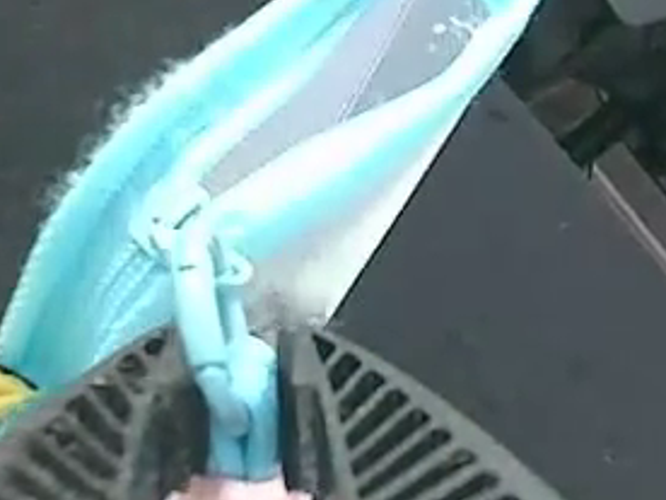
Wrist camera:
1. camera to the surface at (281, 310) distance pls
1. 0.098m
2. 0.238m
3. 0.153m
3.
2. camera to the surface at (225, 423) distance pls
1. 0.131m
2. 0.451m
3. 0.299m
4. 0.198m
1.
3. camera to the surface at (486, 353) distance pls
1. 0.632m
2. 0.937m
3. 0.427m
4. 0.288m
3.
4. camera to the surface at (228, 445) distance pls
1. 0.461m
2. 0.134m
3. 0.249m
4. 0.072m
2.
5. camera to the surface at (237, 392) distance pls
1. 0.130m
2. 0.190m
1.
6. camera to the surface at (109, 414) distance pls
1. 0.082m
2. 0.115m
2.
